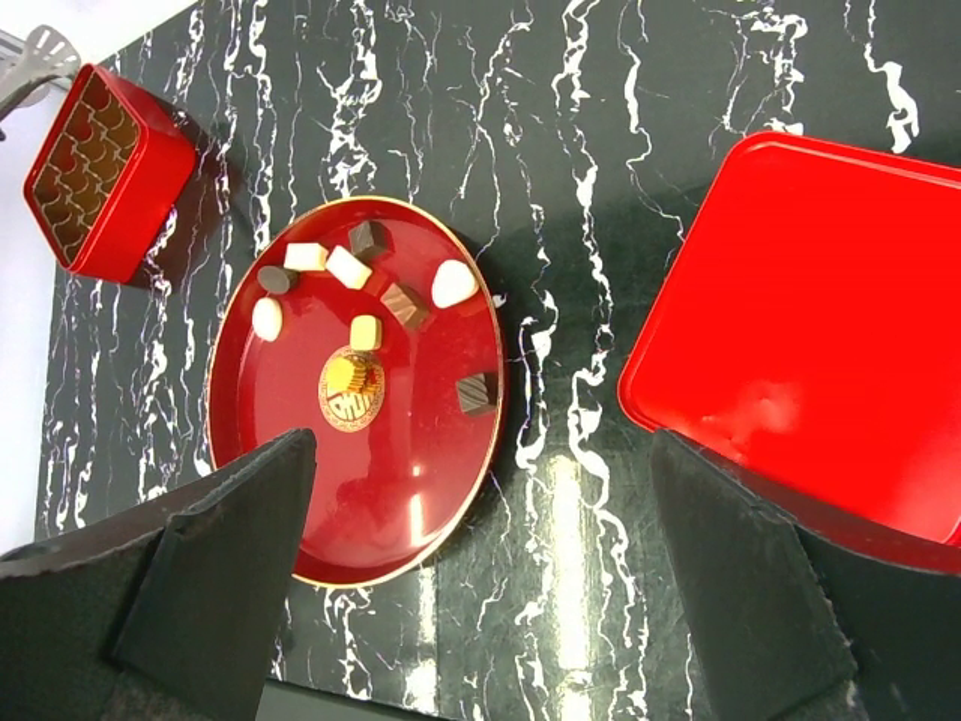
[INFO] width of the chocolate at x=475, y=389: 1.0 inches
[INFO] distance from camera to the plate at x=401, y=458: 17.5 inches
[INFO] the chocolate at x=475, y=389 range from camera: 15.8 inches
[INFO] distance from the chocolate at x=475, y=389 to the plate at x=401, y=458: 3.5 inches
